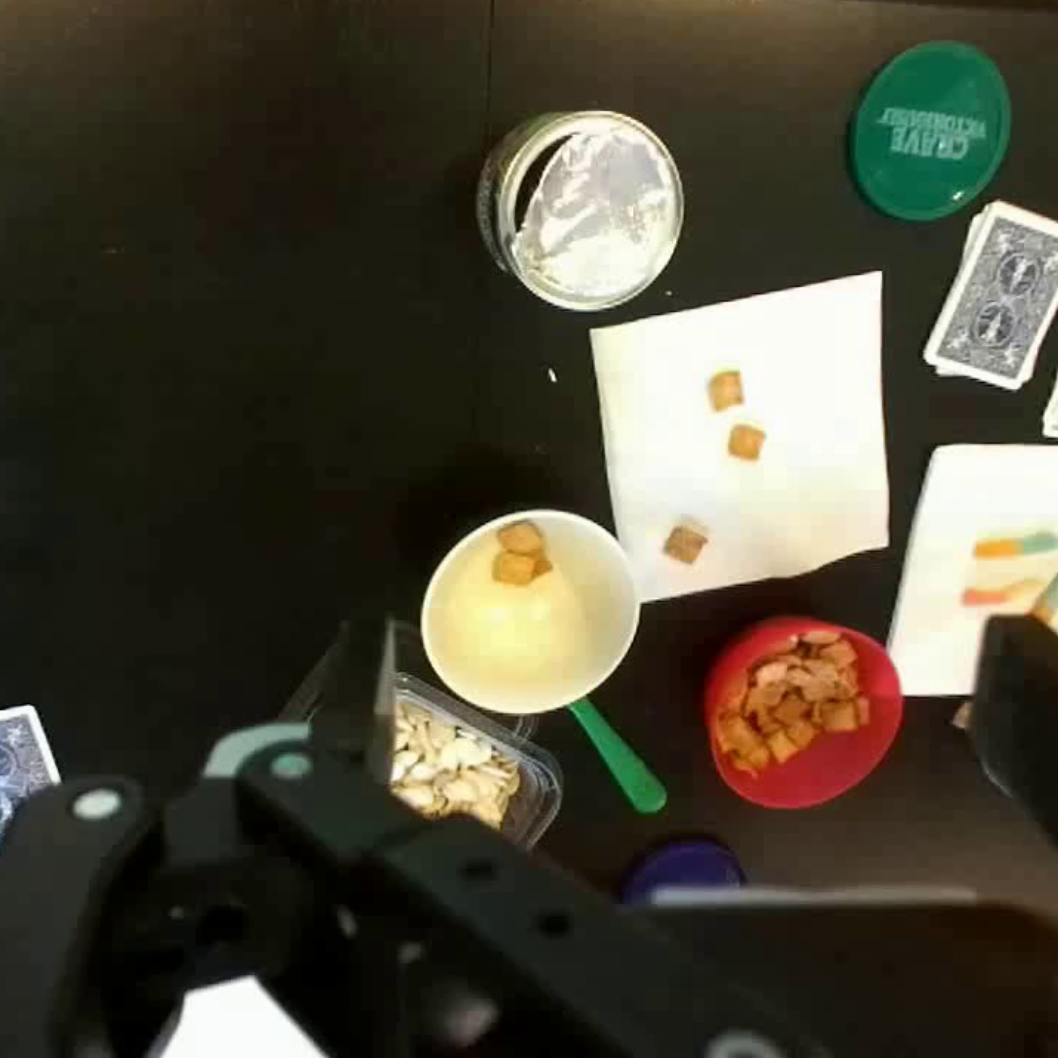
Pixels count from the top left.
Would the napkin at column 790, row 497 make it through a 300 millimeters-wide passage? Yes
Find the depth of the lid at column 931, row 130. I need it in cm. The lid at column 931, row 130 sits about 56.6 centimeters away.
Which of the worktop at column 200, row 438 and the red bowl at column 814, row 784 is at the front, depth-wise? Closer: the worktop
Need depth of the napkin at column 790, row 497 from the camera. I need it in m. The depth is 0.631 meters.
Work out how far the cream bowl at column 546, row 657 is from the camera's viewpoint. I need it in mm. Somewhere near 608 millimeters.
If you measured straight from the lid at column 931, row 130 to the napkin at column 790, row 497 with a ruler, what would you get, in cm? About 20.8 centimeters.
